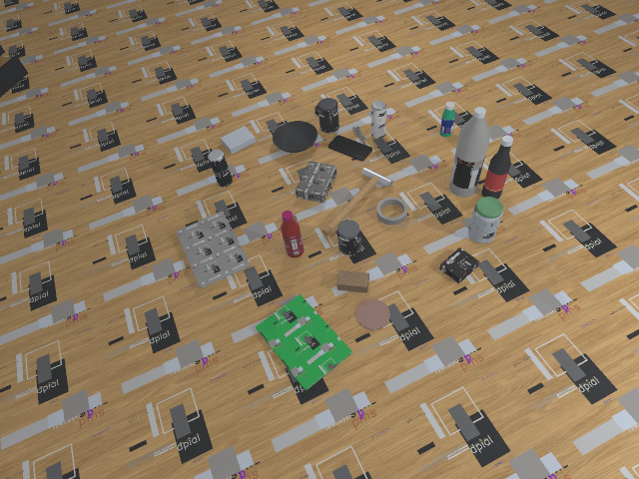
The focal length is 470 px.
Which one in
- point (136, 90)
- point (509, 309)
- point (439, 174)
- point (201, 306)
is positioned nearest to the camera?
point (509, 309)

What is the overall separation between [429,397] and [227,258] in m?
0.705

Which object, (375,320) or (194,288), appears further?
(194,288)

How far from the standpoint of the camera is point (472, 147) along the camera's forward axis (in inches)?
53.07

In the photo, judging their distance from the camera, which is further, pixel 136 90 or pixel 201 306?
pixel 136 90

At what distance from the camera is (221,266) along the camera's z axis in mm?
1416

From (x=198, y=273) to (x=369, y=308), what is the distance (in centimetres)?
52.5

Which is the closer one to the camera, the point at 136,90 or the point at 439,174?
the point at 439,174

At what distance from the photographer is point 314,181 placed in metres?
1.568

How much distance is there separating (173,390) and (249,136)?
3.134 ft

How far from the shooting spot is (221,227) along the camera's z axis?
1.511 meters

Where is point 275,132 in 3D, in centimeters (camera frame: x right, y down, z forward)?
(-16.5, -39.9, 173.5)

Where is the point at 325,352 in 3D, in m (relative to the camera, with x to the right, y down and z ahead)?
(0.017, 0.298, 1.229)

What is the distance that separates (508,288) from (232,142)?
1.082 metres

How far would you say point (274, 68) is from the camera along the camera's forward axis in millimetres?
2049

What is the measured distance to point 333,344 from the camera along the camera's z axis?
1.240 metres

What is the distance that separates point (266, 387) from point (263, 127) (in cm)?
102.8

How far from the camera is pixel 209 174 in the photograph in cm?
168.8

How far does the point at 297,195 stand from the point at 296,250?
246 mm

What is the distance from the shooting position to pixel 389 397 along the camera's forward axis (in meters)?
1.156

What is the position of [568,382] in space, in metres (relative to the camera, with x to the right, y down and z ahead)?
(0.608, 0.350, 1.140)

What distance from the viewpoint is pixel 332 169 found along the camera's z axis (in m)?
1.594

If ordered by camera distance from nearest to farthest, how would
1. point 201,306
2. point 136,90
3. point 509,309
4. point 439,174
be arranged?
point 509,309 → point 201,306 → point 439,174 → point 136,90
